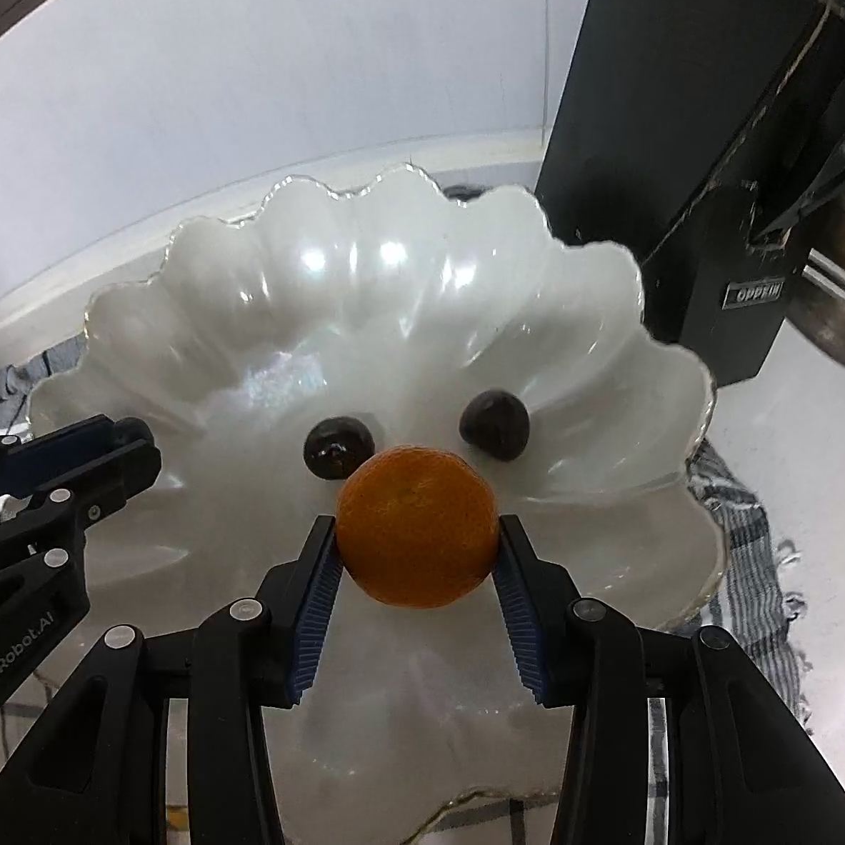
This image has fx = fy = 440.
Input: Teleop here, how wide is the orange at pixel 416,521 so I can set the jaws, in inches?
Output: 1.6 inches.
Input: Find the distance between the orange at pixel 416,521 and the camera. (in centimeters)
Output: 10.4 centimeters.
